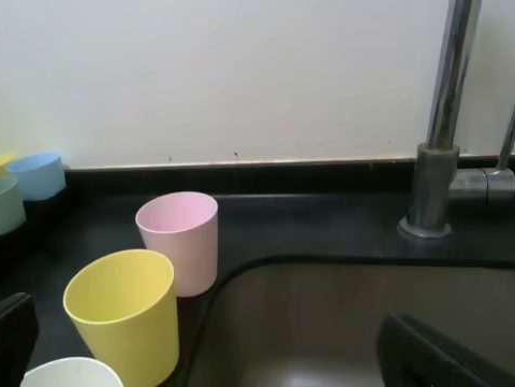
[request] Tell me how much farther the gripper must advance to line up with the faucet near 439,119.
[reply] 26.7 cm
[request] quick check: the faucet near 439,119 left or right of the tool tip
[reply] right
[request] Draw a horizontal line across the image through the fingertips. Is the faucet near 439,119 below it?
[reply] no
